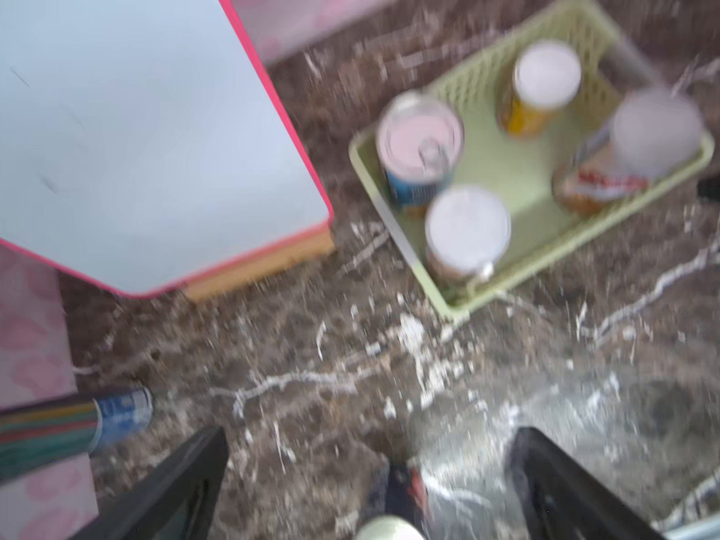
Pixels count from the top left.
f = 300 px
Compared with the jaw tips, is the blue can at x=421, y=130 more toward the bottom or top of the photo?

top

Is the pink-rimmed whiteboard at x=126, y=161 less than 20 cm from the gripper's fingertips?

no

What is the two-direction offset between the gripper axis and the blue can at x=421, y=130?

5.3 cm to the right and 6.8 cm up

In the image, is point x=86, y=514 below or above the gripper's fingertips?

below

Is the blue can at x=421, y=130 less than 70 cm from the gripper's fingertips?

yes

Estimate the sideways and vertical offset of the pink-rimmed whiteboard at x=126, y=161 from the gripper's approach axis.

18.7 cm to the left and 5.3 cm up

